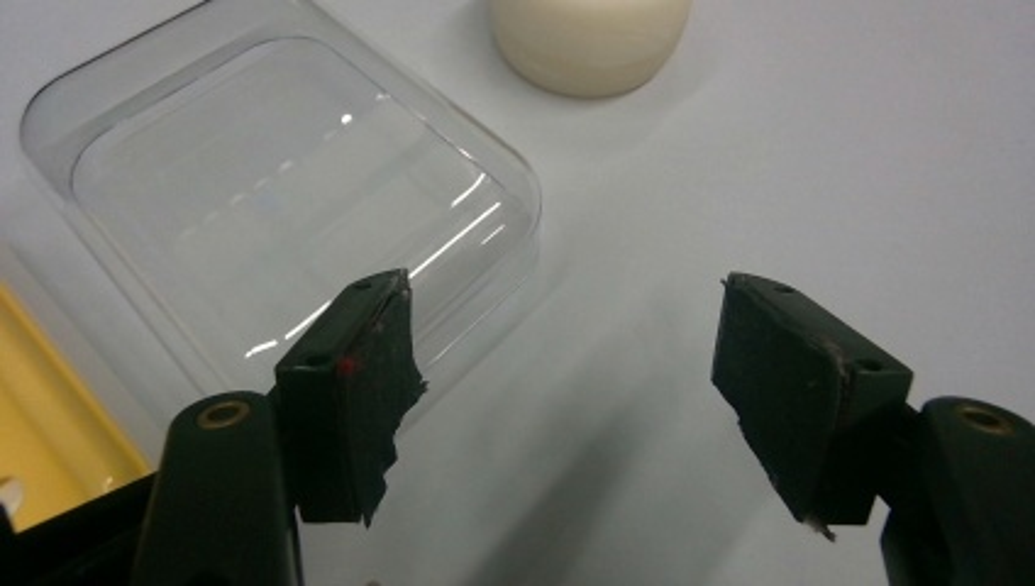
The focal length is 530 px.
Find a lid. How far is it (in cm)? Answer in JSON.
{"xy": [264, 172], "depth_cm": 16.3}
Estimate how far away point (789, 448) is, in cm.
7.7
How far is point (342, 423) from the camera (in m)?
0.070
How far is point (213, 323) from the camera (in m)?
0.142
